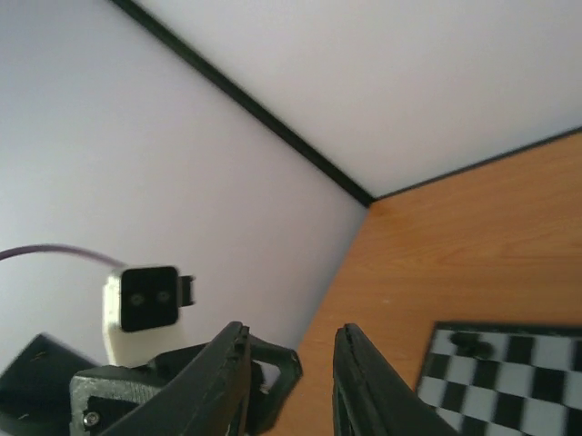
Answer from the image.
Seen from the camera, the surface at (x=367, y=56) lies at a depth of 624 mm.
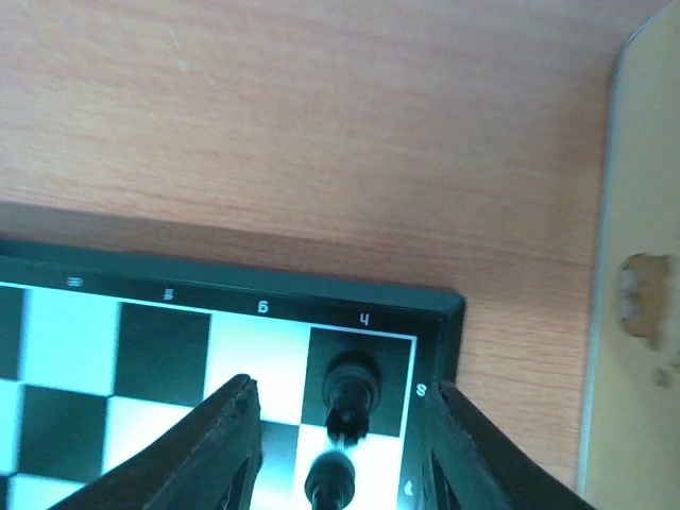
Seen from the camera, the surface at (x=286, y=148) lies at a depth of 145 mm.
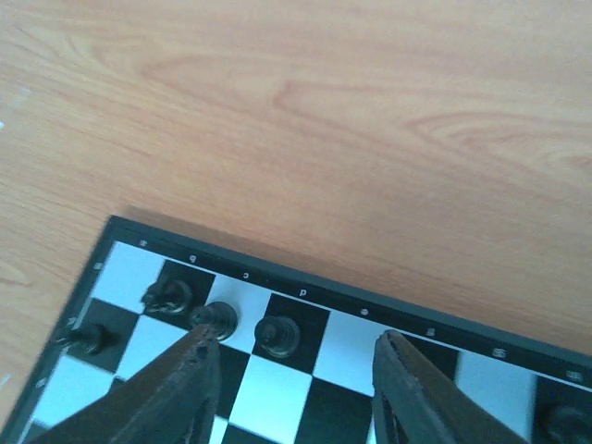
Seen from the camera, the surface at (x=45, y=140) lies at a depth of 257 mm.
